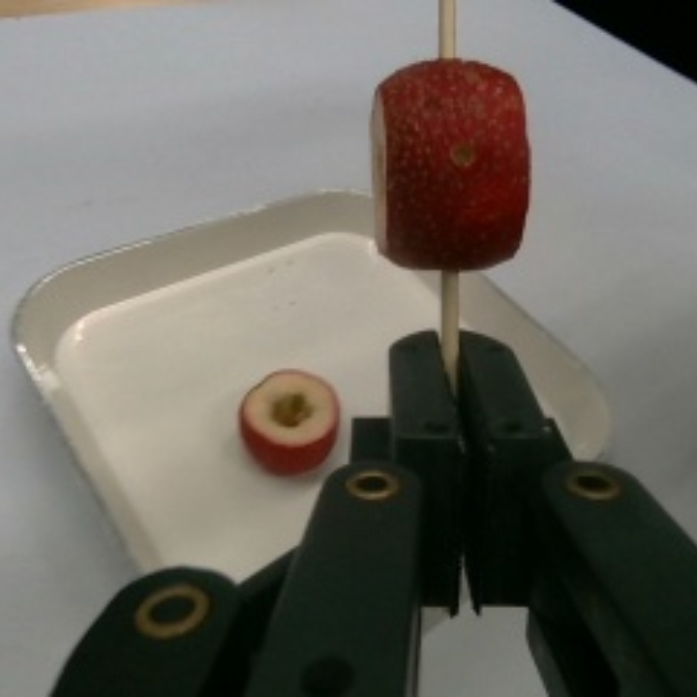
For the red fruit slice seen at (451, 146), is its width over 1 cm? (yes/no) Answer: Yes.
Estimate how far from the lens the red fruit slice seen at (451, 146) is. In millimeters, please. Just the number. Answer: 85
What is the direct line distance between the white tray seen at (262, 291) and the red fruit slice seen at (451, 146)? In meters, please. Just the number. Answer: 0.160
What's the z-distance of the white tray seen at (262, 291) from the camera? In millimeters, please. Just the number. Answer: 236
